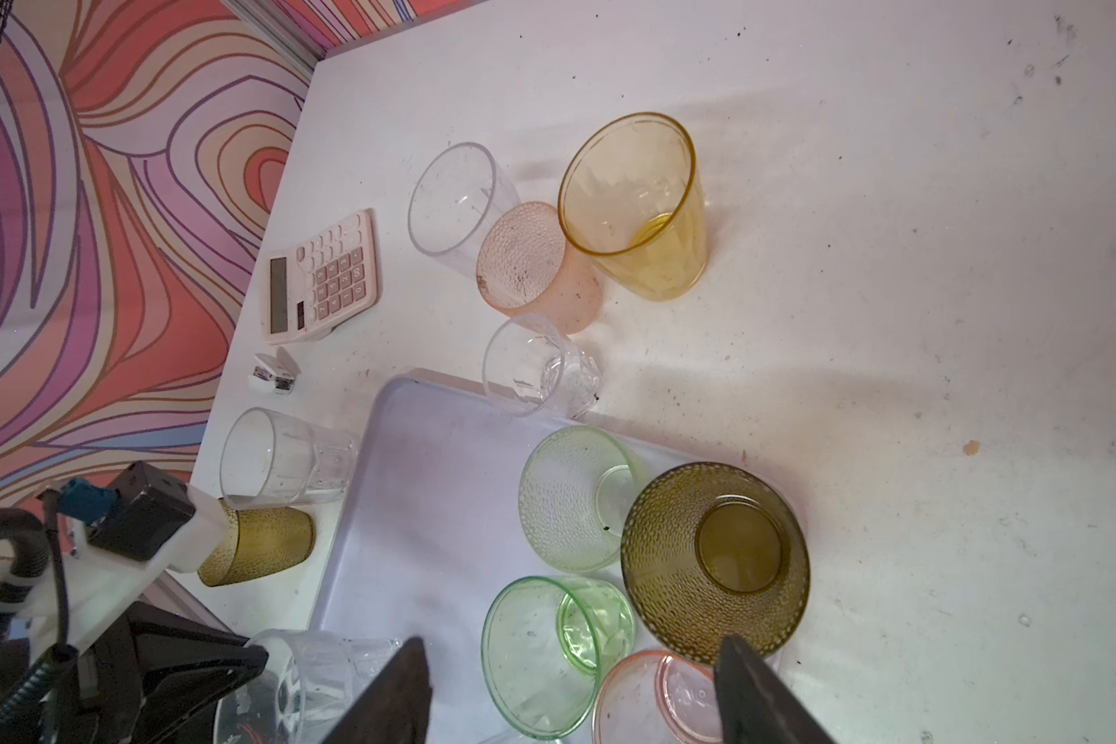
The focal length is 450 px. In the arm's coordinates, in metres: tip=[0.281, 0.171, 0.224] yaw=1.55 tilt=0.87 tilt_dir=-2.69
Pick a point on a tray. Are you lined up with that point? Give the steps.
Tray: at (431, 549)
Going straight down, the gripper lands at: (723, 584)
Offset right in the image ≈ -0.238 m
Offset up in the image ≈ 0.019 m
Image right, in the arm's axes = (cos(yaw), sin(yaw)) = (cos(1.55), sin(1.55)) = (0.021, 1.000)
Image up, in the arm's axes = (-sin(yaw), cos(yaw)) = (-1.000, 0.021)
Move = offset right × image right + offset up × image up = -0.238 × (0.021, 1.000) + 0.019 × (-1.000, 0.021) = (-0.024, -0.238) m
Goal = tip + move = (0.281, 0.171) + (-0.024, -0.238) = (0.257, -0.067) m
Distance to move = √((-0.024)² + (-0.238)²) = 0.239 m
Lined up (within 0.02 m)? 0.239 ≥ 0.02, so no
